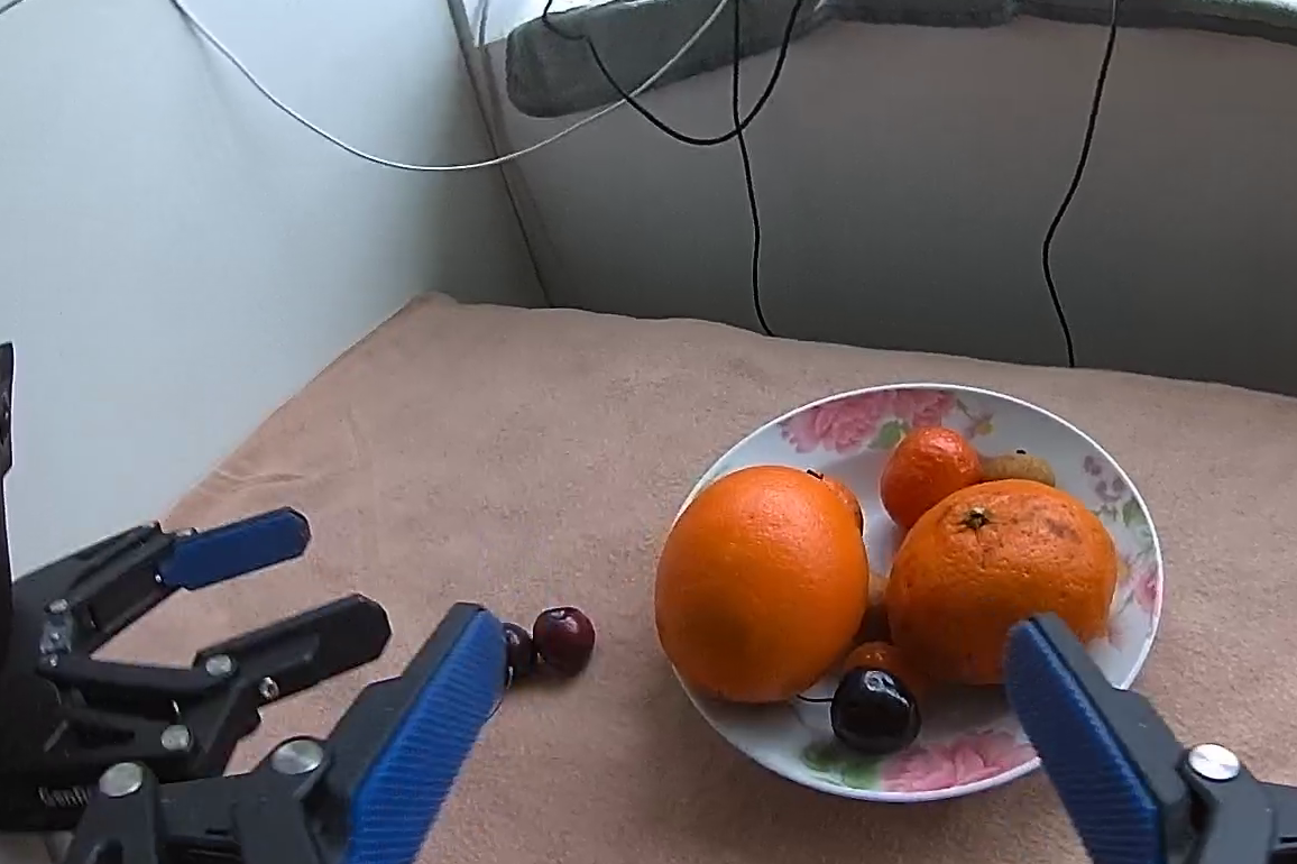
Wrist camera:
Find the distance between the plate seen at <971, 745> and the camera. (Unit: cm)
Roughly 18 centimetres.
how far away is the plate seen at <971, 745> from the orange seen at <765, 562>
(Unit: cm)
Roughly 8 centimetres.
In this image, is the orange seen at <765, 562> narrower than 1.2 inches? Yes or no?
No.
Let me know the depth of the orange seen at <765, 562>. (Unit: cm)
Roughly 18 centimetres.
